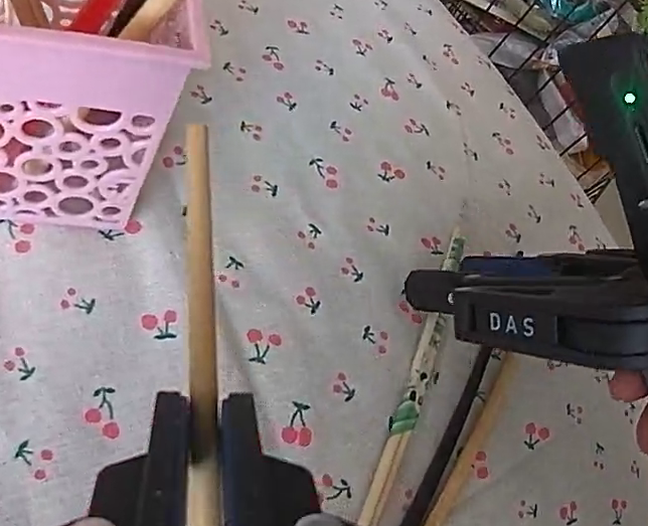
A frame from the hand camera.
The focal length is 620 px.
I want to know how far the point at (363, 356) is from the camera. A rough figure will do.
Answer:
around 26 centimeters
I want to know how far the point at (647, 317) is from the camera. A rough figure will do.
Answer:
around 16 centimeters
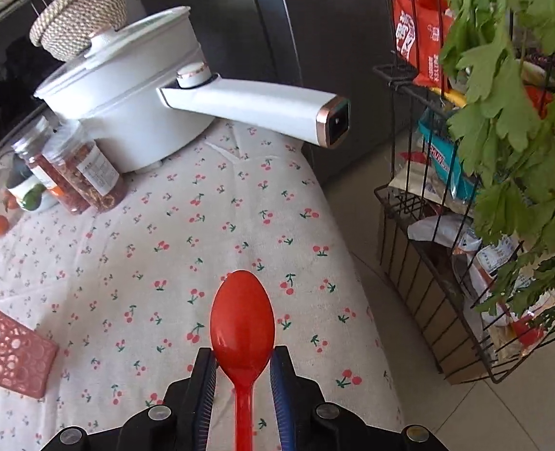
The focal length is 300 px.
I want to know how far the point at (105, 348) is from the camera. A rough figure will do.
Answer:
around 22 centimeters
I want to know how far the point at (350, 182) is from the camera. A rough figure will do.
Answer:
around 73 centimeters
